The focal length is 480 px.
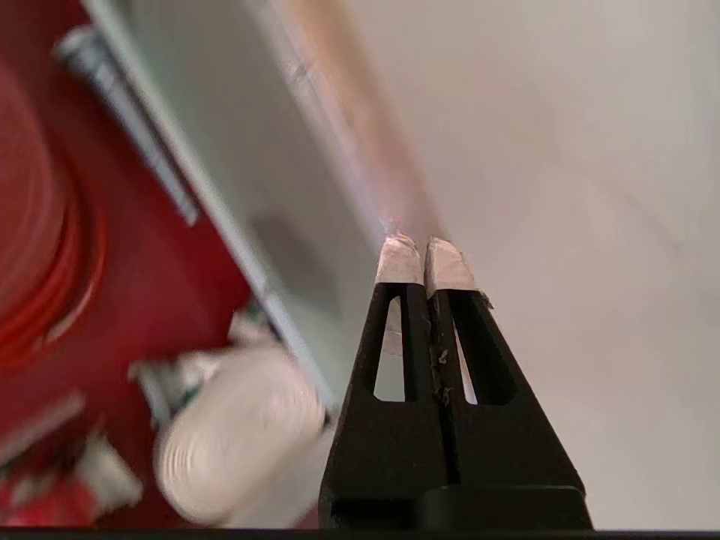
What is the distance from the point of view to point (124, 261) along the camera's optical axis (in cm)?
73.9

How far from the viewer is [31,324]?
63.4 centimetres

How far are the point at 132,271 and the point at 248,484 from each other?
1.197 ft

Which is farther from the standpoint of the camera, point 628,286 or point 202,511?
point 202,511

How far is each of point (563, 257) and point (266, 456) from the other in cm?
53.7

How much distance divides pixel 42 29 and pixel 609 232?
742 mm

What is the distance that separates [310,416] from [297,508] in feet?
0.449

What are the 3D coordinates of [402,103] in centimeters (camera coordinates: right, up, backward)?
(4.2, 16.4, -47.9)

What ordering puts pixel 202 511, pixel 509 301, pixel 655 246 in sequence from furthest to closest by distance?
pixel 202 511
pixel 509 301
pixel 655 246

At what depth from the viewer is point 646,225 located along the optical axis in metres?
0.392

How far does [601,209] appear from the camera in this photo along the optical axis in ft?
1.344

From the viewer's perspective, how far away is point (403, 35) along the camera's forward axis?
0.451 m

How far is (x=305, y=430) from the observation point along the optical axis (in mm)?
782

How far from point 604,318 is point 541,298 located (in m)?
0.061

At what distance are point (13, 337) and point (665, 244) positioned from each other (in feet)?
2.384

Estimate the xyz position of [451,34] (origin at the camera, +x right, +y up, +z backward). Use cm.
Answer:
(8.0, 20.8, -42.4)

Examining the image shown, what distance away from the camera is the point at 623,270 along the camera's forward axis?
1.380 ft

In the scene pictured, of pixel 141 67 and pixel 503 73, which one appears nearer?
pixel 503 73

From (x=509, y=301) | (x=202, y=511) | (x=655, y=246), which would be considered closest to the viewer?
(x=655, y=246)

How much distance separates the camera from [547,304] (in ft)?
1.583

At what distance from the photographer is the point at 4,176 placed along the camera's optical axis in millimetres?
568

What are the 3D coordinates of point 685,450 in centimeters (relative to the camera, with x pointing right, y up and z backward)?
(31.9, -17.7, -45.9)

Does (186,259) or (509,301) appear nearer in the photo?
(509,301)
